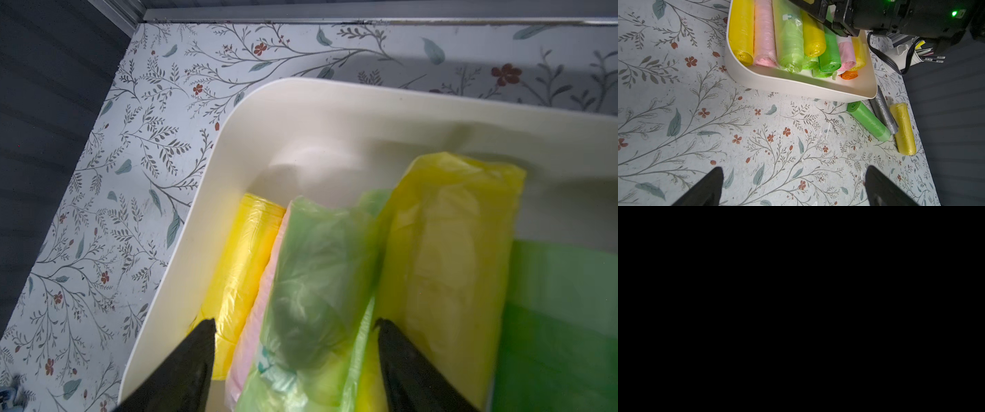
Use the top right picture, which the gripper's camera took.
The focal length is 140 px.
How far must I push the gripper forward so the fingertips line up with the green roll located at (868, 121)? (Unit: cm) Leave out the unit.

24.6

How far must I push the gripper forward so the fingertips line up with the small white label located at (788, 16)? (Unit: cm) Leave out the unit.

20.7

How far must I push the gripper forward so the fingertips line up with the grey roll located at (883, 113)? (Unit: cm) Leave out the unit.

29.9

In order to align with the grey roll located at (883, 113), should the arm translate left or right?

right

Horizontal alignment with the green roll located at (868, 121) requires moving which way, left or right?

right

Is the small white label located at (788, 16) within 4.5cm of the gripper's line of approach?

No

